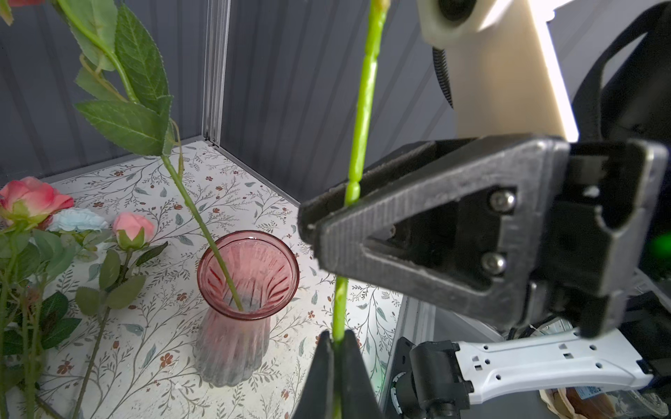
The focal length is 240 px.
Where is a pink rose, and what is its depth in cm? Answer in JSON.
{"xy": [134, 229], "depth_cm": 40.4}
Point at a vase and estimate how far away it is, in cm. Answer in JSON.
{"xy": [234, 333], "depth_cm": 26.2}
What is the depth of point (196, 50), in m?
0.592
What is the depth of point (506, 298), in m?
0.085
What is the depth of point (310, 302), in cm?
48.1
